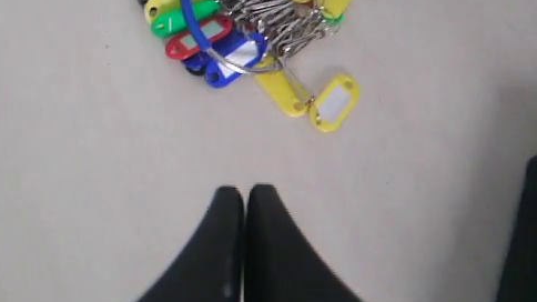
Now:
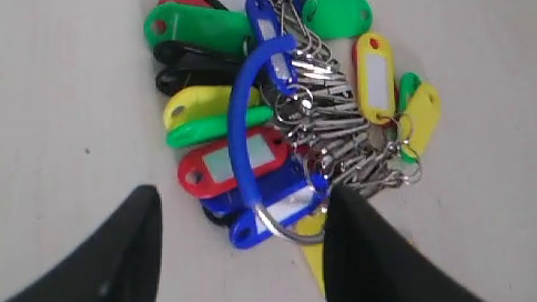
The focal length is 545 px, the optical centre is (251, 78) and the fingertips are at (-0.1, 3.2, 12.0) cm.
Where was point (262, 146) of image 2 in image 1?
[215, 25]
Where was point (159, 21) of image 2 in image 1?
out of view
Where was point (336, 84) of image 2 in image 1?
out of view
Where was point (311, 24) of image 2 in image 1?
out of view
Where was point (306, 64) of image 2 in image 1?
out of view
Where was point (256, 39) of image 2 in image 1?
out of view
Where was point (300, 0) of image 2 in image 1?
out of view
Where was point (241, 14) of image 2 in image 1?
out of view
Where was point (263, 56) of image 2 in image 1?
out of view
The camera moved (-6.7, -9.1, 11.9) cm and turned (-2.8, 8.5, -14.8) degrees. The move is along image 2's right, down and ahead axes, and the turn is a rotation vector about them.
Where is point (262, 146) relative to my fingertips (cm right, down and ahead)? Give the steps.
Same point in image 1: (215, 25)
Lens distortion: small
Corrected for the turn = (215, 25) rotated by (2.8, -8.5, 14.8) degrees = (152, -21)
Shift in y = -21 − 146 = -167 px
Pixels from centre = -21 − 78 = -99 px
Depth = (focal length × move down − pixels from centre × move ahead) / shift = (545 × (-9.1) − (-99) × 11.9) / (-167) = (-4959.5 − (-1178.1)) / (-167) = -3781.4 / (-167) = 22.6 cm
Right of the camera = (x − centre x) × depth / focal length = (262 − 251) × 22.6 / 545 = 0.5 cm
Down from the camera = (y − centre y) × depth / focal length = (146 − 78) × 22.6 / 545 = 2.8 cm
Offset = (right, down, depth) − fingertips = (0.5, 2.8, 22.6) − (-0.1, 3.2, 12.0) = (0.6, -0.4, 10.6) cm
Would closing now pinch that exact spot? no
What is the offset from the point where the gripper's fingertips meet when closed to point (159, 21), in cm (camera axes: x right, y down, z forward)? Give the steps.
Same point in image 1: out of view, so can't triangulate
Depth ≈ 22.2 cm
Right of the camera = (x − centre x) × depth / focal length = (159 − 251) × 22.2 / 545 = -3.7 cm
Down from the camera = (y − centre y) × depth / focal length = (21 − 78) × 22.2 / 545 = -2.3 cm
Offset = (right, down, depth) − fingertips = (-3.7, -2.3, 22.2) − (-0.1, 3.2, 12.0) = (-3.6, -5.5, 10.2) cm
Would closing now pinch that exact spot? no
